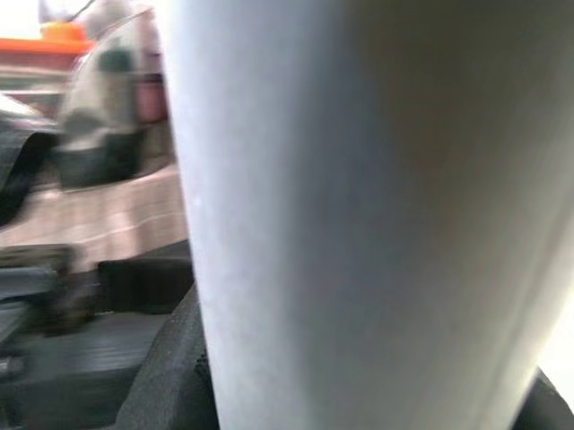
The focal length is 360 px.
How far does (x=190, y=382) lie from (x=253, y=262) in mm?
24

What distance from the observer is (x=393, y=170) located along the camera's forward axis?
0.046 m

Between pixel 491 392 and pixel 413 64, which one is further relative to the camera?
pixel 491 392

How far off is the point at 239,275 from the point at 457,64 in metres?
0.042

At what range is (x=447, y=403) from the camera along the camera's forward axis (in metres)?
0.062

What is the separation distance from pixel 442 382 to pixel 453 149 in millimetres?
40

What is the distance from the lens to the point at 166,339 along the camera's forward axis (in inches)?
2.64

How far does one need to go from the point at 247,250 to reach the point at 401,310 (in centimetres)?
2.5

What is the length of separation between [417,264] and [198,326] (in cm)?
4.2

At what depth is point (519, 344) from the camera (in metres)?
0.061

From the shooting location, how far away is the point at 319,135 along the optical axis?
47mm

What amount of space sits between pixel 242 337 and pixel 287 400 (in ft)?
0.048

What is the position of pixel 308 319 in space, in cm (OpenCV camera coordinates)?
(0.3, 1.7, 5.6)

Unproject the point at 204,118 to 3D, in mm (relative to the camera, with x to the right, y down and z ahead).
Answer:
(-12, -13, 53)

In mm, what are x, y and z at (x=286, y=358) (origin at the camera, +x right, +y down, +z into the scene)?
(0, 25, 61)

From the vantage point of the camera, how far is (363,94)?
0.044 metres

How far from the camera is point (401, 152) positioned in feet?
0.149

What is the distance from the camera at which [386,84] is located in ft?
0.142

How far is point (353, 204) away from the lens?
0.160ft
